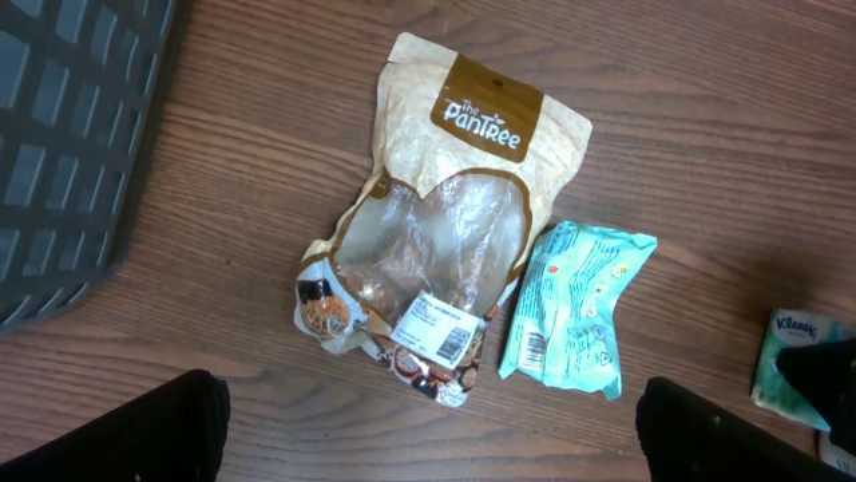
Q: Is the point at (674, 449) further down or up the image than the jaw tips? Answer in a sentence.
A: In the image, the point at (674, 449) appears further down.
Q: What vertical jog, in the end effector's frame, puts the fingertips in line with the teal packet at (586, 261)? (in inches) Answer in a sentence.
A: In the gripper's frame, the vertical correction needed to align with the teal packet at (586, 261) is 2.6 inches down.
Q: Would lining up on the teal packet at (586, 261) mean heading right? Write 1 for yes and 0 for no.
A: 1
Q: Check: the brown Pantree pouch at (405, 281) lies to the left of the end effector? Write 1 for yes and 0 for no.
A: 1
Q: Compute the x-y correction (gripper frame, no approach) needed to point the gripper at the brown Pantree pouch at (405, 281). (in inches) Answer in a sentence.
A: In the gripper's frame, pointing the fingers straight at the brown Pantree pouch at (405, 281) calls for a shift of 0.6 inches left and 2.8 inches down.
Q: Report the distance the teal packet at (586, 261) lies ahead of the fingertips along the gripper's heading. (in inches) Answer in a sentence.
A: In the gripper's forward direction, the gap from the tips to the teal packet at (586, 261) measures 7.1 inches.
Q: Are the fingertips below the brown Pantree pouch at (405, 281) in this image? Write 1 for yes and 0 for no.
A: 1.
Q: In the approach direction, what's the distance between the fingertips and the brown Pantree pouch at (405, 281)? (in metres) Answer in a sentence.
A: In the pointing direction, the distance still to close between the jaws and the brown Pantree pouch at (405, 281) is 0.166 metres.
